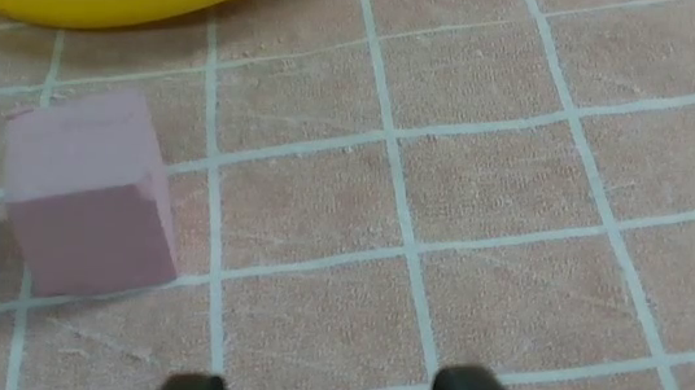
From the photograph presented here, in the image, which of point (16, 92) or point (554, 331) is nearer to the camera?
point (554, 331)

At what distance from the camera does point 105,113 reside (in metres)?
0.282

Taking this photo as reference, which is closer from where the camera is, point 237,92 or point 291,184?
point 291,184

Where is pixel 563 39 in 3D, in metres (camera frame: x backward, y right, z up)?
(-0.339, 0.062, 0.045)

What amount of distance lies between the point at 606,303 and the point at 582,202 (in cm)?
3.2

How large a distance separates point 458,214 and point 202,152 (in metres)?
0.073

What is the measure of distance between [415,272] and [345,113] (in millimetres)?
61

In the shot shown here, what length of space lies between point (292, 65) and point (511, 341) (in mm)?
115

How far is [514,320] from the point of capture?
271 millimetres

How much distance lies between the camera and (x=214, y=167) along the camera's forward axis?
31.5cm

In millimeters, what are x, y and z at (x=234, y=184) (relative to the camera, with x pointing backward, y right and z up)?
(-310, -30, 3)

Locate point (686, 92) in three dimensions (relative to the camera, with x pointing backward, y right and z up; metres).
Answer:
(-0.320, 0.090, 0.028)

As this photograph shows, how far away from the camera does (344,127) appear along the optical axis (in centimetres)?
32.0

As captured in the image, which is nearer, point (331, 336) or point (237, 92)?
point (331, 336)

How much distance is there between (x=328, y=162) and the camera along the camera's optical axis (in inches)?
12.27

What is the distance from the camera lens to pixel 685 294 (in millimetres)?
272

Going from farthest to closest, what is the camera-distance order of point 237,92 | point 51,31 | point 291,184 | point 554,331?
point 51,31
point 237,92
point 291,184
point 554,331

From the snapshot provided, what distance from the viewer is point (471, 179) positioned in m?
0.303

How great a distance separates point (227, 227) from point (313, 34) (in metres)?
0.079

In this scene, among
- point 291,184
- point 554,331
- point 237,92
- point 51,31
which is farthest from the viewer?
point 51,31

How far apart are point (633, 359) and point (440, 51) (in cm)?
11.7

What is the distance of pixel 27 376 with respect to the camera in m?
0.272

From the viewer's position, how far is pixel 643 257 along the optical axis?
0.281 metres
